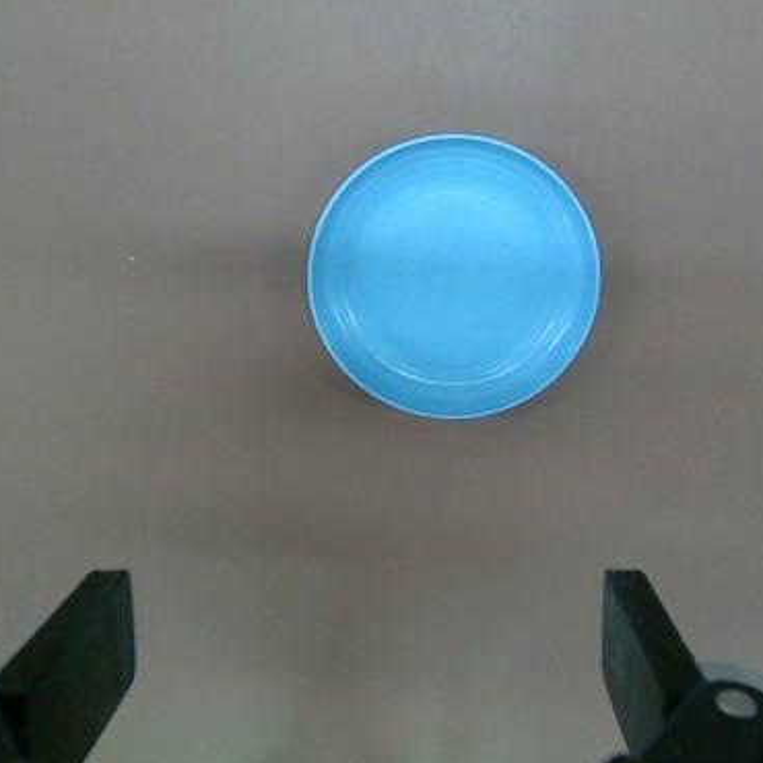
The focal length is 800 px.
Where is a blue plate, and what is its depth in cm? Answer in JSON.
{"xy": [452, 256], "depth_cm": 55.2}
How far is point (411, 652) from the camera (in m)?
0.63
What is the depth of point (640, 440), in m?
0.59
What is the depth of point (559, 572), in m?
0.61
